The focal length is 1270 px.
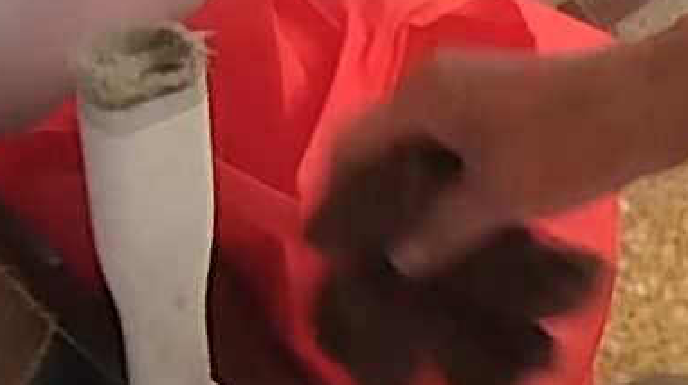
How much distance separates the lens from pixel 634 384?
1291 mm

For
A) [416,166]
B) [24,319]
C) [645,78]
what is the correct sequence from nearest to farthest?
1. [645,78]
2. [416,166]
3. [24,319]

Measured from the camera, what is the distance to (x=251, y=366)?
26.56 inches

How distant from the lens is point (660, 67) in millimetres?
393

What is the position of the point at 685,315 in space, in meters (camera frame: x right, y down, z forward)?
(0.359, 0.130, 1.332)

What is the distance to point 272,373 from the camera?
675 mm

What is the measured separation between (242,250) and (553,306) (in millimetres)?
241

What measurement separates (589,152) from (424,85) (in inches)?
2.30

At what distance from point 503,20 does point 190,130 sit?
22.3 centimetres

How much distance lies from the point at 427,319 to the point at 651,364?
926 millimetres

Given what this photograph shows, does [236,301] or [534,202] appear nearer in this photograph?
[534,202]

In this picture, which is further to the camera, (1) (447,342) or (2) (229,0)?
(2) (229,0)

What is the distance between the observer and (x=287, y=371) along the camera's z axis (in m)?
0.677

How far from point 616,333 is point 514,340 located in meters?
0.906

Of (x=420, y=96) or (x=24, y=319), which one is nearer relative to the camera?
(x=420, y=96)

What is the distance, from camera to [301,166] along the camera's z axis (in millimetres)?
576

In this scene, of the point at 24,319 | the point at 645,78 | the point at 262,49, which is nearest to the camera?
the point at 645,78

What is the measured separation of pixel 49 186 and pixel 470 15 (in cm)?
23.2

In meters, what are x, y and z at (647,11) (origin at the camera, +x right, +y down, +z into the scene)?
(0.335, -0.200, 1.388)

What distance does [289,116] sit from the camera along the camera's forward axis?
0.598 meters

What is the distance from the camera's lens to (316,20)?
0.626 meters

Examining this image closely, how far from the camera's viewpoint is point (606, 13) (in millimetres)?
1387

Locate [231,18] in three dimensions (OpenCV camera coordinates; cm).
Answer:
(-5.4, -8.3, 60.7)
